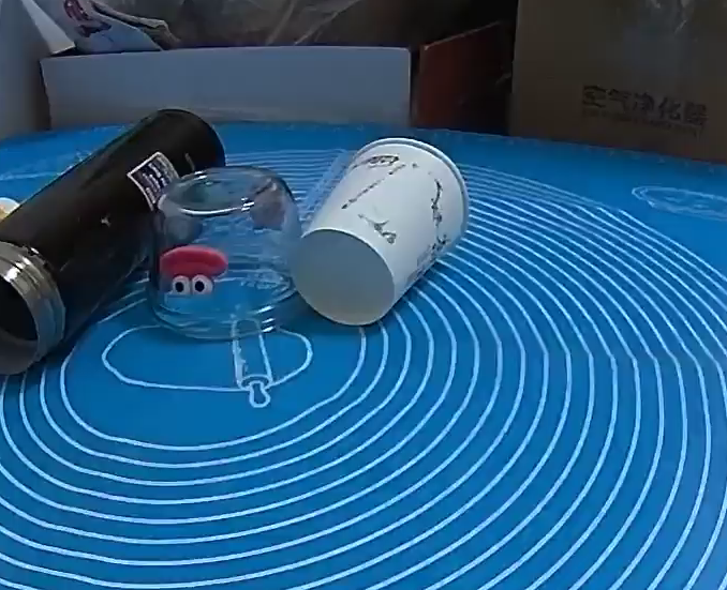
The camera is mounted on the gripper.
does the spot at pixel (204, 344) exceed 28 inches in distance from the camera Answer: No.
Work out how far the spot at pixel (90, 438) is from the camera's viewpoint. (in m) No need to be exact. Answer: Looks like 0.30 metres.
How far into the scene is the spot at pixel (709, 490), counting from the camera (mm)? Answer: Roughly 261 millimetres.
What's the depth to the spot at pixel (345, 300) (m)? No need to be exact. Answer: Somewhere near 0.36 metres.
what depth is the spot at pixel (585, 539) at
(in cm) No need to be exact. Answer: Looks like 24 centimetres.
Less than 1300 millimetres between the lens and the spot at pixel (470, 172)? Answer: Yes.
